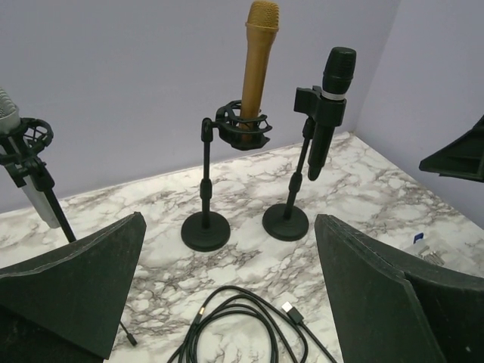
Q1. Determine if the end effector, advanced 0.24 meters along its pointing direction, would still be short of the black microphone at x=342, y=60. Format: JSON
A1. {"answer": true}

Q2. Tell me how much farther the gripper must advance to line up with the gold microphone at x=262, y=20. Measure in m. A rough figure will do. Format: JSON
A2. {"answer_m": 0.36}

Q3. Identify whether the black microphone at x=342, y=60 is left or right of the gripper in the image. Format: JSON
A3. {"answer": "right"}

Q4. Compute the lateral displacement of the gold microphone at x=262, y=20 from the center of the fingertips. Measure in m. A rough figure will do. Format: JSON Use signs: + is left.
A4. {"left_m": -0.03}

